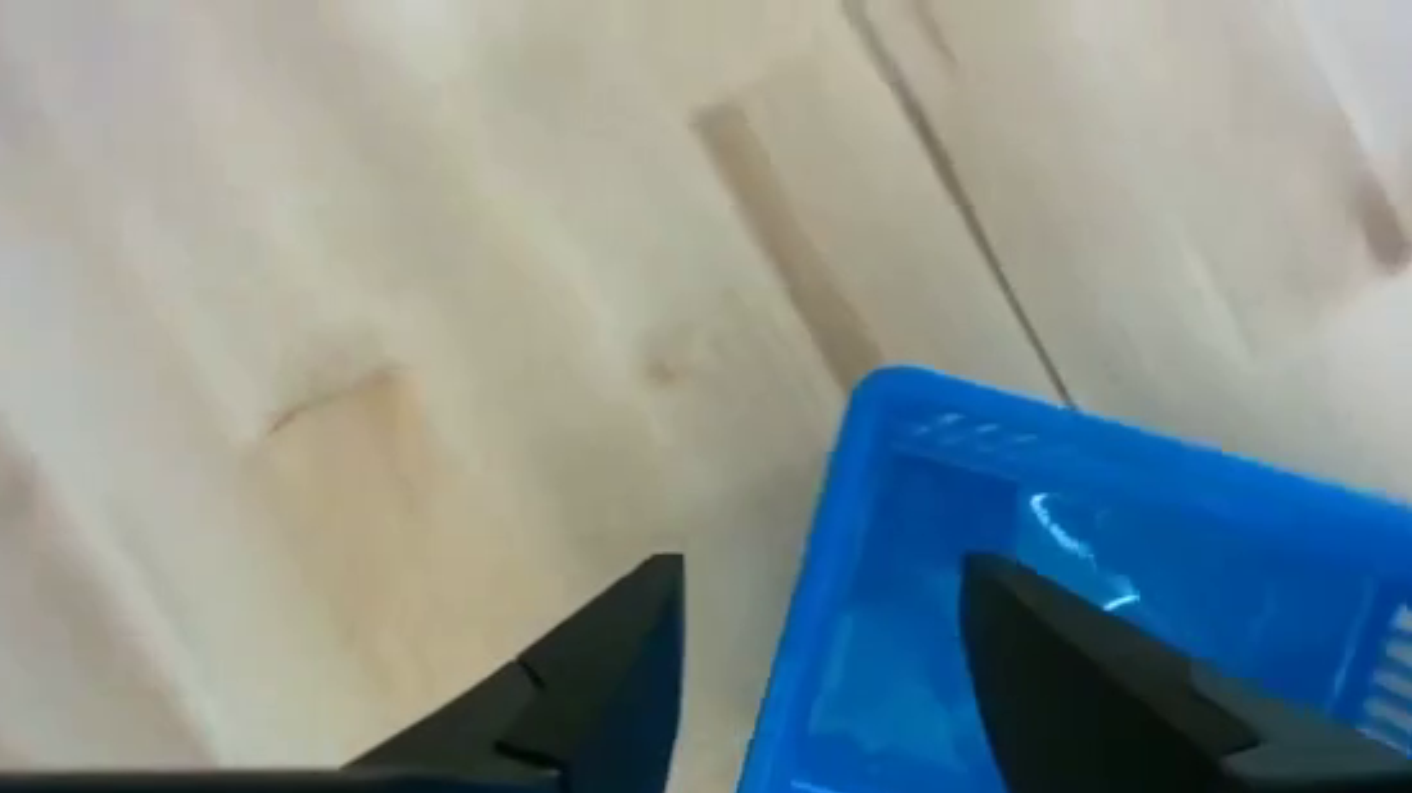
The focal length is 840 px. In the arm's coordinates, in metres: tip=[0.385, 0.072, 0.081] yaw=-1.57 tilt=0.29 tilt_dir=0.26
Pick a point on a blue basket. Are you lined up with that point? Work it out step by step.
Blue basket: at (1233, 596)
Spot straight below the gripper: (839, 507)
Gap right in the picture: about 0.090 m
Gap up in the picture: about -0.020 m
Picture right, in the arm's axes = (cos(yaw), sin(yaw)) = (cos(-1.57), sin(-1.57)) = (0.001, -1.000)
Picture up, in the arm's axes = (-sin(yaw), cos(yaw)) = (1.000, 0.001)
Move = gap right * picture right + gap up * picture up = 0.090 * (0.001, -1.000) + (-0.020) * (1.000, 0.001) = (-0.020, -0.090) m
Goal = tip + move = (0.385, 0.072) + (-0.020, -0.090) = (0.365, -0.018) m
Length of the move = sqrt((-0.020)^2 + (-0.090)^2) = 0.092 m
Lined up (within 0.02 m)? 0.092 >= 0.02, so no
